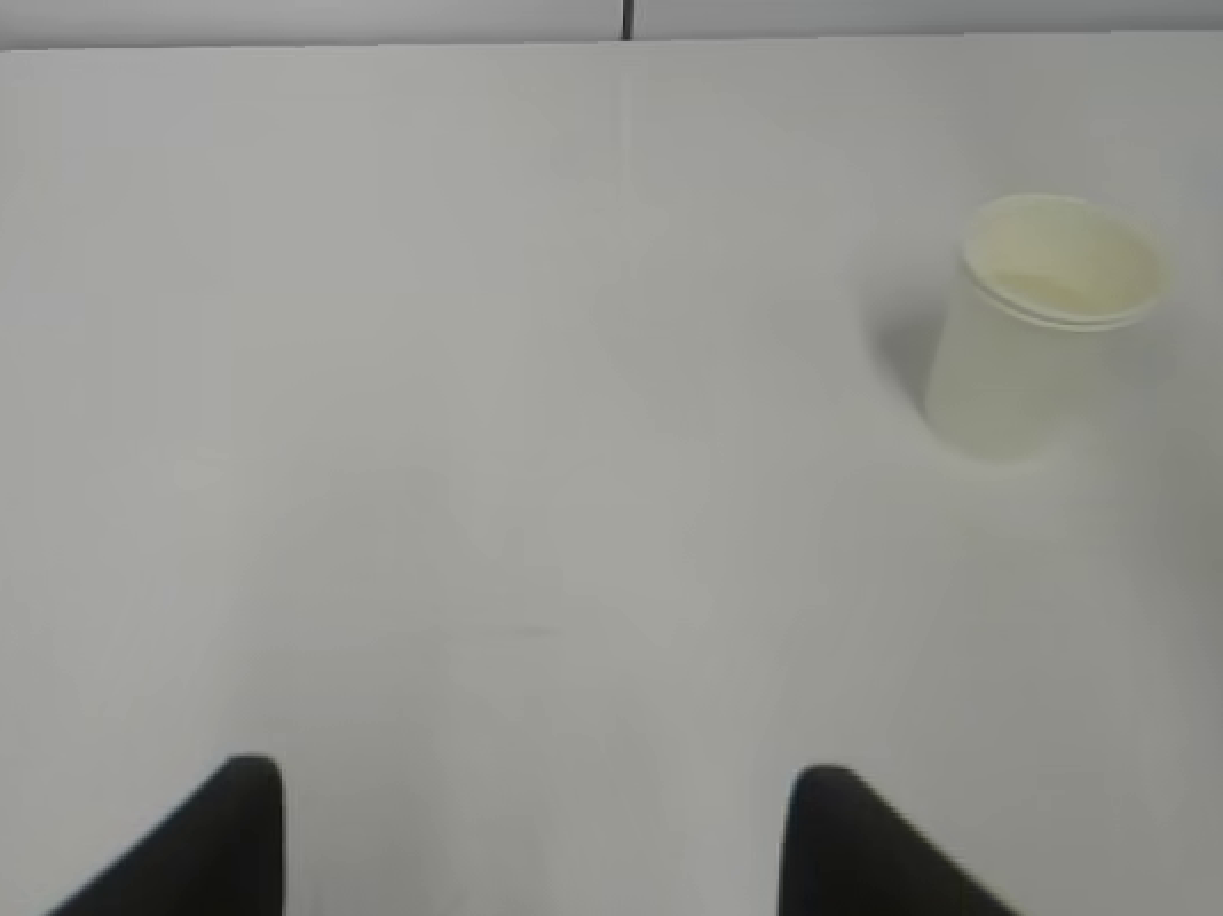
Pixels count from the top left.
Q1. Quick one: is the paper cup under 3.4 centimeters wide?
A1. no

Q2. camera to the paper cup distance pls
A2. around 44.6 centimeters

